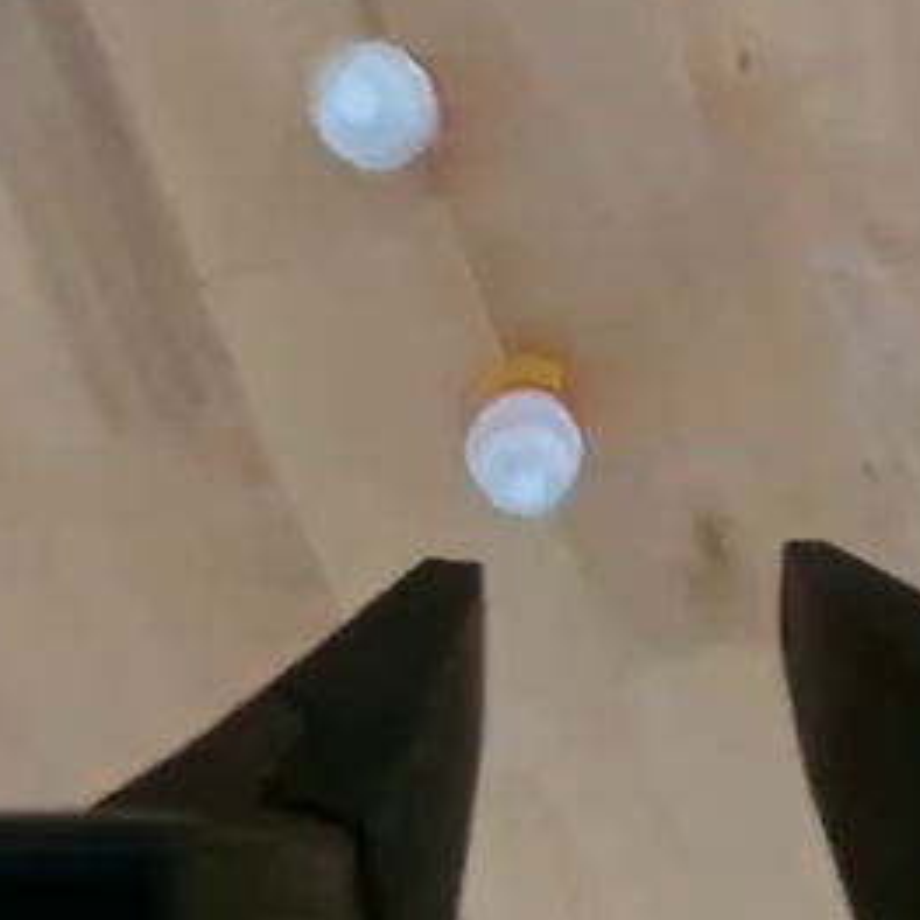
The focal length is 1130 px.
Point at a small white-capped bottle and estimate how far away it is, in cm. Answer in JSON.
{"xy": [376, 117], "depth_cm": 15.3}
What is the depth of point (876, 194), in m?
0.195
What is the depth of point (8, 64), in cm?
19.0
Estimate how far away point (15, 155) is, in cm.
19.4
